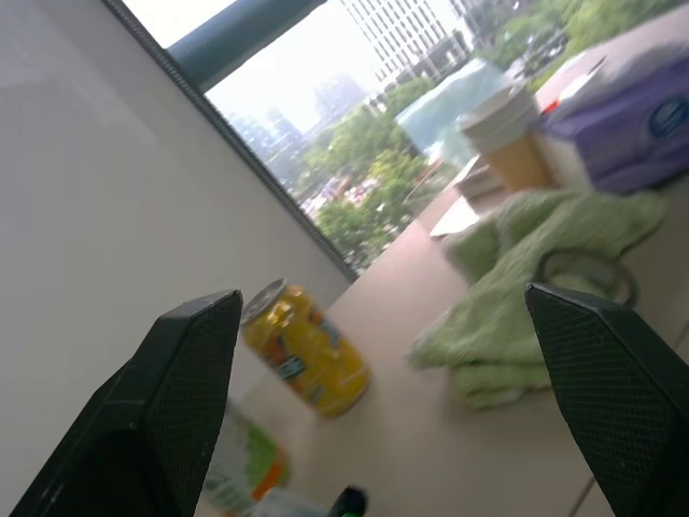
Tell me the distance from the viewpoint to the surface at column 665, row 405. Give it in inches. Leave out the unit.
2.4

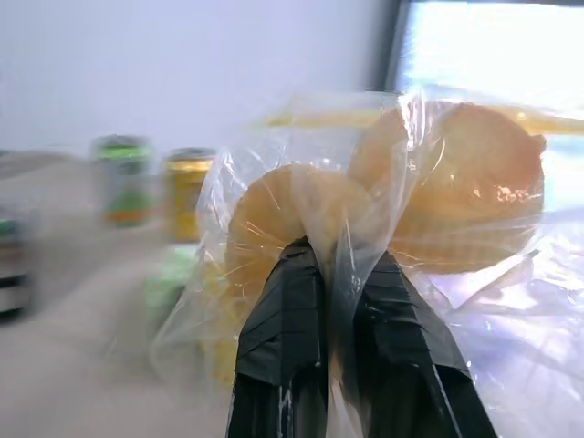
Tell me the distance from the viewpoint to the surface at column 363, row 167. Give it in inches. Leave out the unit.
3.7

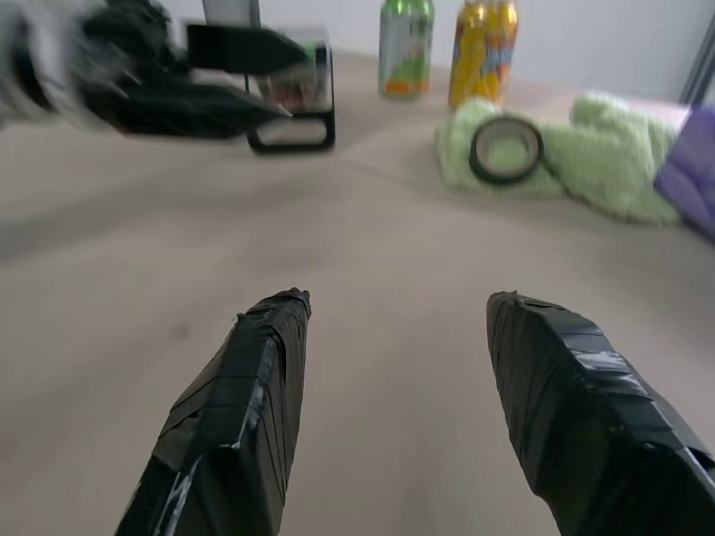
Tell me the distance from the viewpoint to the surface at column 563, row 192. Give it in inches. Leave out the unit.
12.5

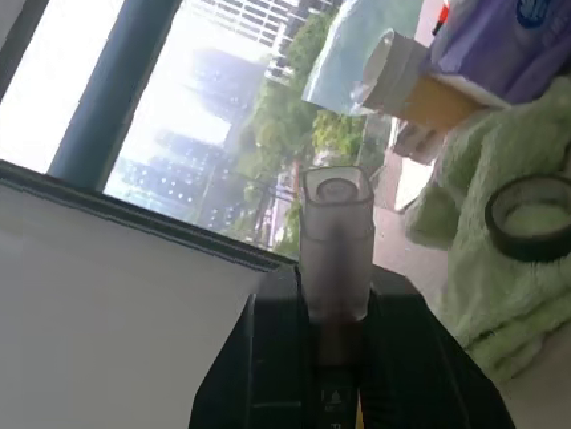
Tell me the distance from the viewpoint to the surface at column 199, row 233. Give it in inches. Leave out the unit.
26.4

